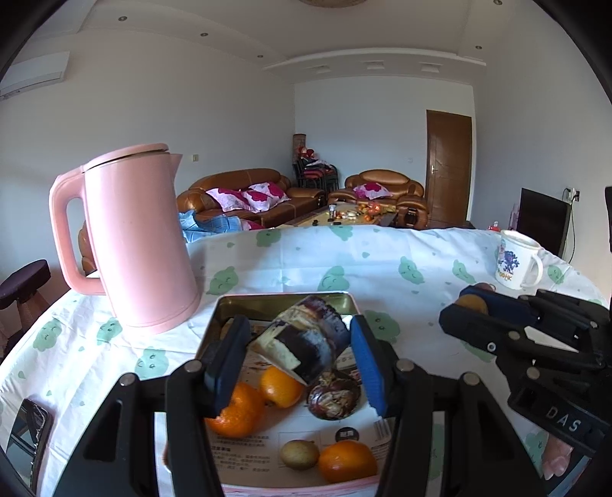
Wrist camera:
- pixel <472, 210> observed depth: 333 centimeters
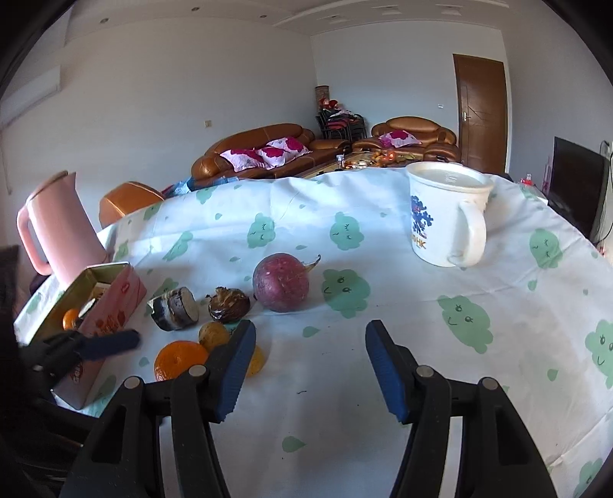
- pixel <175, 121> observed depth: 200 centimeters
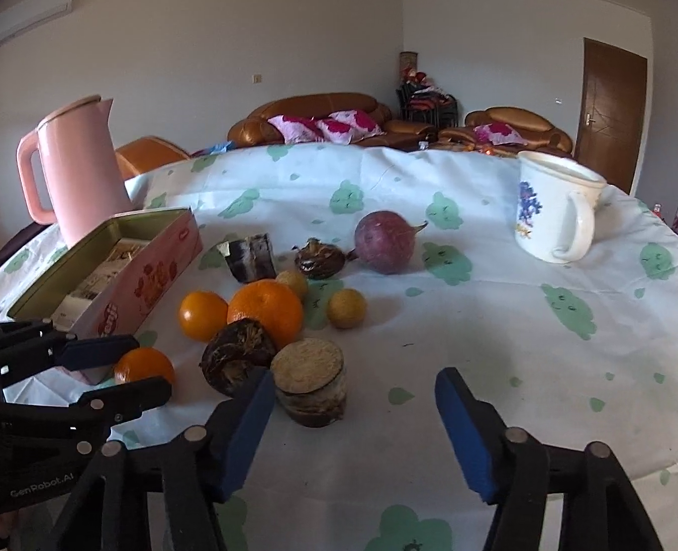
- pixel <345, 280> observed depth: 25 centimeters
